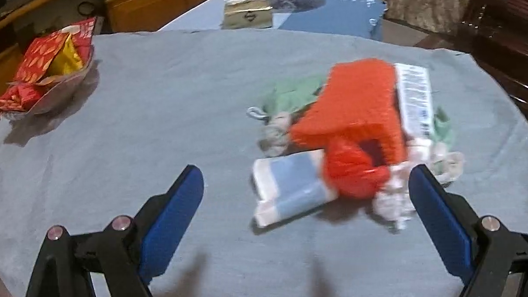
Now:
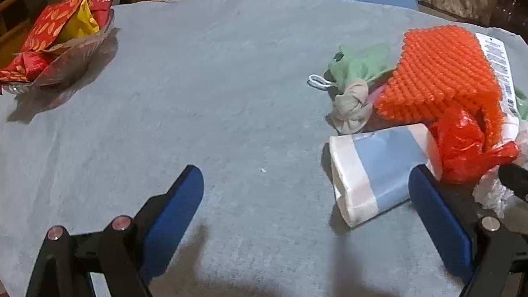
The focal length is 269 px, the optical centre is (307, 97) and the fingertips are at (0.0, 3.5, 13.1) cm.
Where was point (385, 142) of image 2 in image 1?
[293, 164]
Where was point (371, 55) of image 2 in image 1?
[299, 89]
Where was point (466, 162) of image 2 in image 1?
[352, 182]
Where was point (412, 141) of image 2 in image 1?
[310, 164]
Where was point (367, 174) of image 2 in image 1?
[278, 189]
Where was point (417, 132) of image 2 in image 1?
[315, 157]
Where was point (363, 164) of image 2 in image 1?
[276, 181]
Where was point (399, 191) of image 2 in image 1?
[297, 203]
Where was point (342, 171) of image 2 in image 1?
[260, 187]
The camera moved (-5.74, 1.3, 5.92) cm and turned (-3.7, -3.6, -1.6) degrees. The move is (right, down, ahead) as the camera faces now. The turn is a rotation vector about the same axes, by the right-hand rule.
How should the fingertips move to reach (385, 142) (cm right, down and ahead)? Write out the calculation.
In image 1: (293, 164)
Lens distortion: small
Corrected for the turn = (293, 164) rotated by (3.7, 3.6, 1.6) degrees = (308, 146)
Shift in x = 308 − 385 = -77 px
Pixels from centre = 308 − 307 = 1 px
Depth = (focal length × move right − pixels from centre × move ahead) / shift = (269 × (-5.74) − 1 × 5.92) / (-77) = (-1544.06 − 5.92) / (-77) = -1549.98 / (-77) = 20.1 cm
Right of the camera ≈ 6.1 cm
Down from the camera ≈ 3.5 cm
Offset = (right, down, depth) − fingertips = (6.1, 3.5, 20.1) − (0.0, 3.5, 13.1) = (6.1, 0.0, 7.0) cm
Would the fingertips close on that exact spot? no
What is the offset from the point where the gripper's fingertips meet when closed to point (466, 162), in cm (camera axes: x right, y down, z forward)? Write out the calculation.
In image 1: (352, 182)
Lens distortion: too large to triangulate
Depth by eye ≈ 14.5 cm
Right of the camera ≈ 10.1 cm
Down from the camera ≈ 4.2 cm
Offset = (right, down, depth) − fingertips = (10.1, 4.2, 14.5) − (0.0, 3.5, 13.1) = (10.1, 0.7, 1.4) cm
Would the fingertips close on that exact spot? no
